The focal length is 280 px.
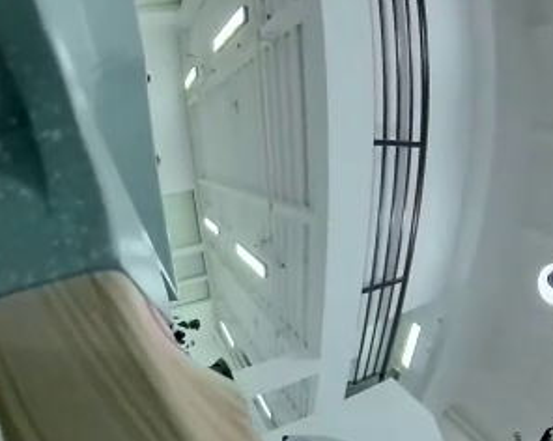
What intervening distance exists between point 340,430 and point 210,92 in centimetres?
550.2

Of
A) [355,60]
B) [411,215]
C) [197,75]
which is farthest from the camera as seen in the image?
[197,75]

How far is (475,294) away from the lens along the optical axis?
3457 millimetres

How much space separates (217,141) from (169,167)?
60.01 inches

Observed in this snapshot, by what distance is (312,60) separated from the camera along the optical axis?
7.259 feet

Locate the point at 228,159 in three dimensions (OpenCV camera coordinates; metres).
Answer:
(-0.753, -0.996, 4.652)

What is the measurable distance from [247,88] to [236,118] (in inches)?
20.78

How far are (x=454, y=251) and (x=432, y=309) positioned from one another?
892mm

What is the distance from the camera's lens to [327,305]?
99.72 inches

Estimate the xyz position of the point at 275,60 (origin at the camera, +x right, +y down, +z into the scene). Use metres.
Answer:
(0.011, -1.795, 3.151)

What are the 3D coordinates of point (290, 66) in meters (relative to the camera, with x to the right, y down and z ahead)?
(0.158, -1.604, 2.933)

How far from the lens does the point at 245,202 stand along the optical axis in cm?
413.7

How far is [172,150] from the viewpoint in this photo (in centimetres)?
580.2

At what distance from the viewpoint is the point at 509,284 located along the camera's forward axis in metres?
3.05

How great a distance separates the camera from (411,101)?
2690 millimetres

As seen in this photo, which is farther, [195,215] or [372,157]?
[195,215]

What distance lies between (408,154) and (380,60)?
2.982 feet

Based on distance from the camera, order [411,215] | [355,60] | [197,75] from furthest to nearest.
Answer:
[197,75] > [411,215] > [355,60]

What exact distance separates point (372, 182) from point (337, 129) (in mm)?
671

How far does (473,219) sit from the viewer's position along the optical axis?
3413 mm

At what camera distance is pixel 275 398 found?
3237mm

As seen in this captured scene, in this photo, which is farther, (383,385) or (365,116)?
(383,385)
